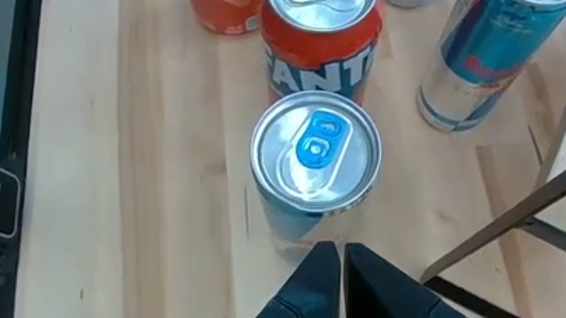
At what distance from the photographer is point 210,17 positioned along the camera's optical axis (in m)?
0.345

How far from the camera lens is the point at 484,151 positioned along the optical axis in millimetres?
319

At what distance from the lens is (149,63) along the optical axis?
14.10 inches

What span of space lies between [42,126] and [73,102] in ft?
0.090

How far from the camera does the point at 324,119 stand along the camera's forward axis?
0.186 meters

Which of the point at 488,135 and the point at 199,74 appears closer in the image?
the point at 488,135

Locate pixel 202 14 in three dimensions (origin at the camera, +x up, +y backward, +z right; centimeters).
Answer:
(10.6, -34.7, -5.9)

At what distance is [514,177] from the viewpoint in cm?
31.1

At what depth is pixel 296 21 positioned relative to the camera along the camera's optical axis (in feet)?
0.716

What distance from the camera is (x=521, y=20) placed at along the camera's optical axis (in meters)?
0.214

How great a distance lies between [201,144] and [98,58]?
112 millimetres

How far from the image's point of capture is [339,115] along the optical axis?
18.7 centimetres

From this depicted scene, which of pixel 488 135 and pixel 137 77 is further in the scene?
pixel 137 77

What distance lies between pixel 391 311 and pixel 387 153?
0.262 metres

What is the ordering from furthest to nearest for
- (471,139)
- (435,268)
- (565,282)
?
(471,139) → (565,282) → (435,268)

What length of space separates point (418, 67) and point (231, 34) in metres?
0.145

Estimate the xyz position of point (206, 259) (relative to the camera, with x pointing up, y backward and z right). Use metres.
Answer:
(-0.066, -0.298, -0.050)

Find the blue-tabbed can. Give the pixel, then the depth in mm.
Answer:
(315,157), 180 mm
